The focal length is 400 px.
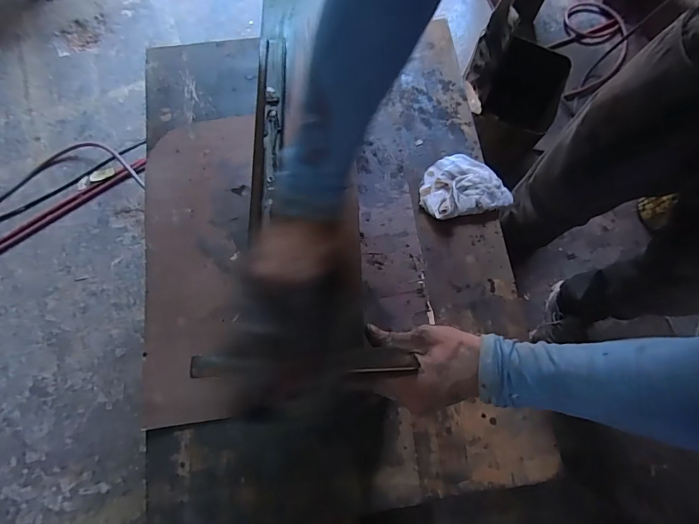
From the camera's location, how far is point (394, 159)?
0.756 meters

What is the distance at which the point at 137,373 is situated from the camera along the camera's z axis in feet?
3.552

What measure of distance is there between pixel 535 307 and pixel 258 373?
0.999 metres

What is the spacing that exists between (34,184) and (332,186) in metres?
1.300

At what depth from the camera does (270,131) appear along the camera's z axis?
46.8 cm

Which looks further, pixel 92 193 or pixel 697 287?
pixel 92 193

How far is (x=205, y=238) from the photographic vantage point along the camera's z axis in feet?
2.380

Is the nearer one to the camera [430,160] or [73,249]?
[430,160]

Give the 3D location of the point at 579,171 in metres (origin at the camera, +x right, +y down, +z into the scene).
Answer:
(0.355, -0.141, 0.601)

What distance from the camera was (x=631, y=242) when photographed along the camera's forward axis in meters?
1.185

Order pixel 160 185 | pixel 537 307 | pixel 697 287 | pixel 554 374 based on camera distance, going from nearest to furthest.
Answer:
pixel 554 374
pixel 697 287
pixel 160 185
pixel 537 307

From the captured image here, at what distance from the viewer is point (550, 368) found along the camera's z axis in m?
0.347

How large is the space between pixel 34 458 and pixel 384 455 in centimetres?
96.5

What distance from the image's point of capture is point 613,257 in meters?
1.140

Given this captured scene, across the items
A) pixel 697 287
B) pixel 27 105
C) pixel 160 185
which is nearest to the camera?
pixel 697 287

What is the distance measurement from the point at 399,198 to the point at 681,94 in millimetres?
419

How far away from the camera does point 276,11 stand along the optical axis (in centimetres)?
52.8

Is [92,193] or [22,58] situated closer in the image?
[92,193]

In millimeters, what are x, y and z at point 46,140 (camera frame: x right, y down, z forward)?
(-963, -388, 1282)

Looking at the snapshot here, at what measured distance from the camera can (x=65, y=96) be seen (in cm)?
131.9

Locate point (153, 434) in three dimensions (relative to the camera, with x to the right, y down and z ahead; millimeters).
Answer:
(-308, 271, 643)

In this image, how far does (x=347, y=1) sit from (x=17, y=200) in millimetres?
1366

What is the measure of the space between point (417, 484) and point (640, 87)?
0.636 metres
